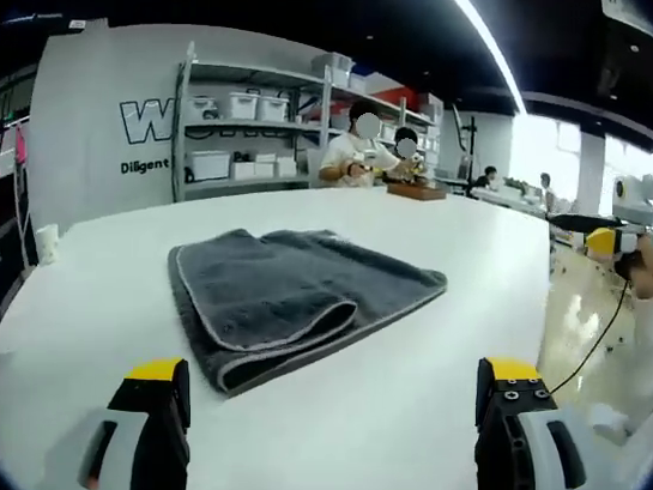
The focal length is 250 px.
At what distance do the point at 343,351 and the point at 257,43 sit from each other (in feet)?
11.04

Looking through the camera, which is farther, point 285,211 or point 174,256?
point 285,211

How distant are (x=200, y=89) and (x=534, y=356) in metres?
3.02

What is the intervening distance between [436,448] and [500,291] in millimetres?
334

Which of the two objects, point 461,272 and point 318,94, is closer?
point 461,272

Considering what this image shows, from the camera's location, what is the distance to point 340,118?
115.93 inches

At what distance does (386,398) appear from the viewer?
186 mm

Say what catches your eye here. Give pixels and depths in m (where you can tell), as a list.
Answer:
- grey towel (289, 294): 0.290 m
- white table (362, 442): 0.144 m
- paper cup (48, 242)

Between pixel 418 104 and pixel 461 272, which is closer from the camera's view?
pixel 461 272

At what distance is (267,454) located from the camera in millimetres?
130

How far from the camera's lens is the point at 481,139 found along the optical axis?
5.13m

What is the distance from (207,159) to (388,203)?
5.971 ft

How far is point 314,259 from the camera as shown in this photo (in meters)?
0.45

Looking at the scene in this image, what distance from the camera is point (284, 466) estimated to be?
0.399 feet

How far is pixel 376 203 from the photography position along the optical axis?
3.611 feet

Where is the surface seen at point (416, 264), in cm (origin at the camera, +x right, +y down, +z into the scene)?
(17.5, 3.7, 47.2)

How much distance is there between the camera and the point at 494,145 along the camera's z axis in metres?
4.86

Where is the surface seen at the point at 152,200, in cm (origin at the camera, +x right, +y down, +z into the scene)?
(-179.8, -46.8, 215.3)
